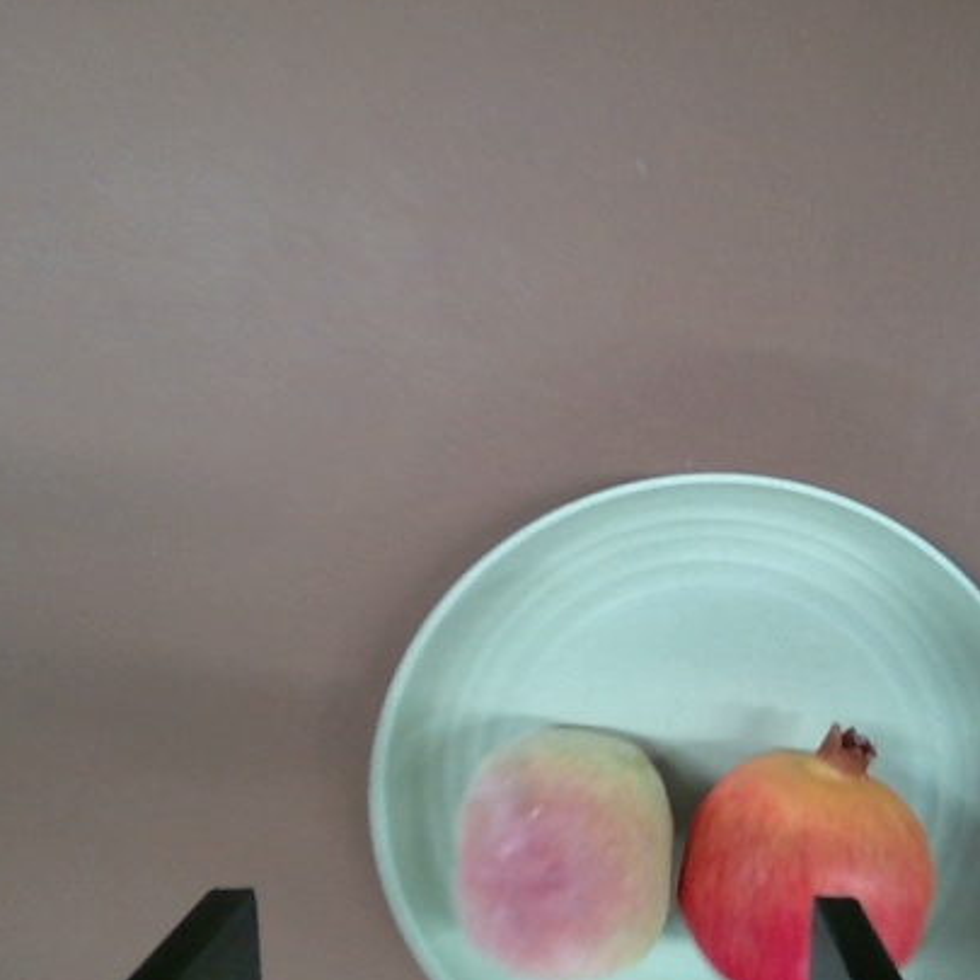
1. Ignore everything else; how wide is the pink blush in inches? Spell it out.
Two inches.
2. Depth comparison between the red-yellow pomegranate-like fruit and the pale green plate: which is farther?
The pale green plate.
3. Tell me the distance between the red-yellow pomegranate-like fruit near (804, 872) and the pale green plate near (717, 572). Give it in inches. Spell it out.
Four inches.
